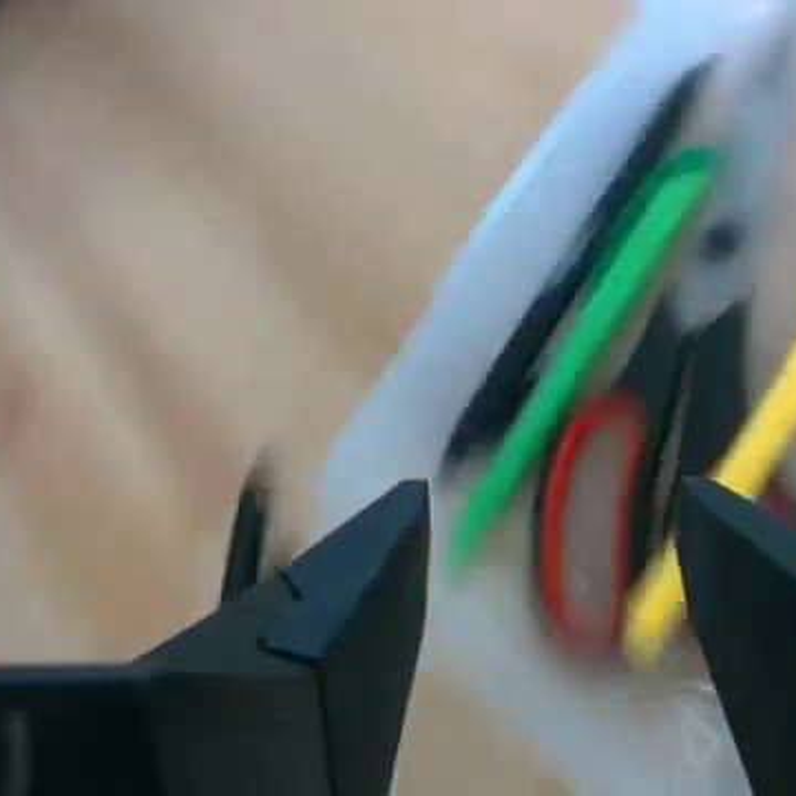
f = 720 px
1. If the robot shifts sideways to the camera's right, does it go toward or away from the scissors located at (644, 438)?
Toward
2. If a hand at the photo's centre retreats from the scissors, does it go left or right?
Left
